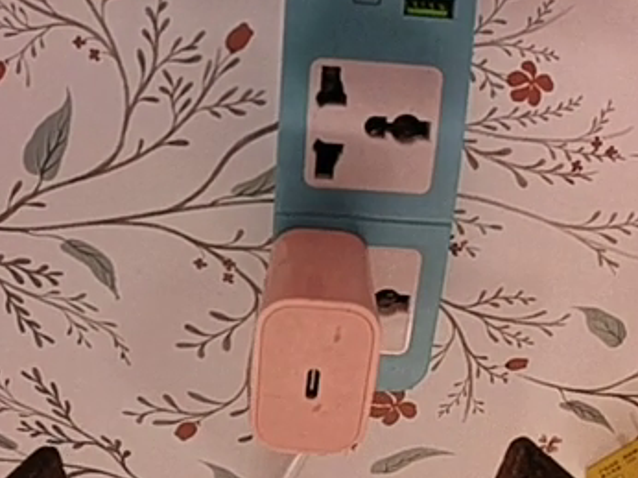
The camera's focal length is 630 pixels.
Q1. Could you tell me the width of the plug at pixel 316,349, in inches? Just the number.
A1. 1.0

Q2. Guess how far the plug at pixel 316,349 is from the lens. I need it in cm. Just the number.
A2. 13.0

